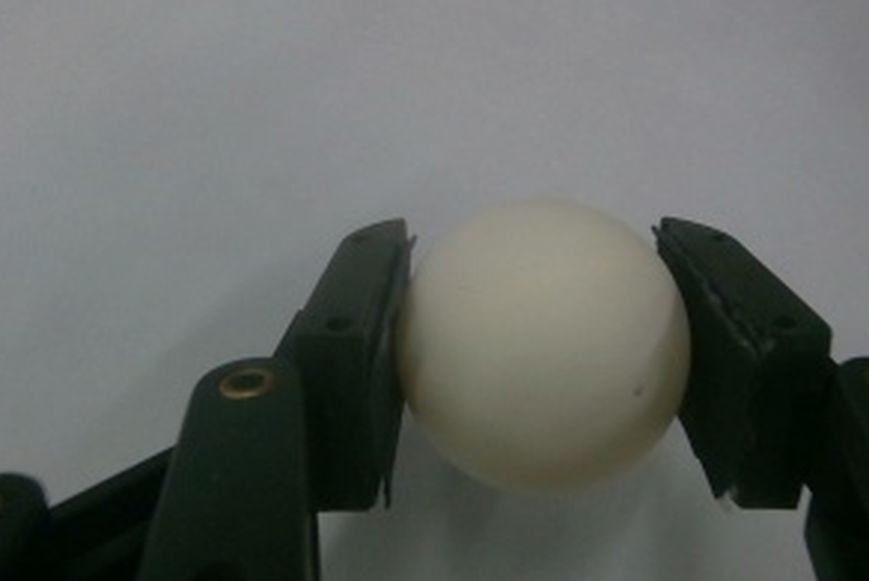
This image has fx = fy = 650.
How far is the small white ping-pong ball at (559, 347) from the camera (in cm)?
7.2
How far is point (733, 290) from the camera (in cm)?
7.0
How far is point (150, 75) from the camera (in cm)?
15.0
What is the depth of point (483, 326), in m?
0.068
